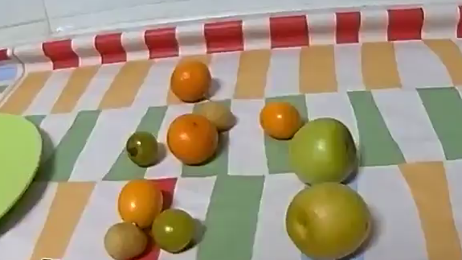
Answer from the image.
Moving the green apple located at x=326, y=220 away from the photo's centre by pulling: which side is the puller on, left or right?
Right.
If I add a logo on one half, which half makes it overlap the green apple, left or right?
Right.
